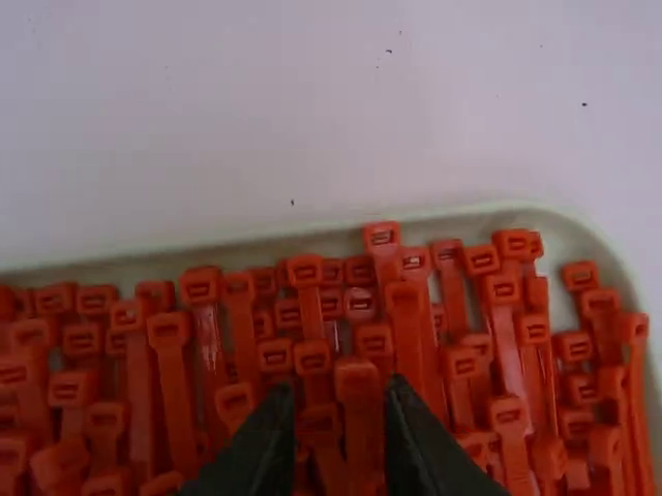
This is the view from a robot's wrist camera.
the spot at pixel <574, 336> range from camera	12 cm
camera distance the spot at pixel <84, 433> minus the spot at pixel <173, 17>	-4 cm
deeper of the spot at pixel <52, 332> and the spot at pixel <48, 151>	the spot at pixel <48, 151>
